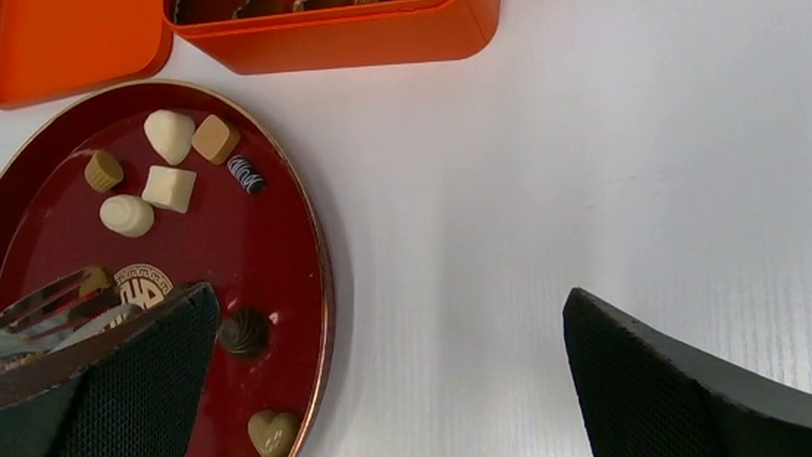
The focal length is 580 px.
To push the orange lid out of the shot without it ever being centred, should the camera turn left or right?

right

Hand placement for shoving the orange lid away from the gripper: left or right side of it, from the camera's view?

right

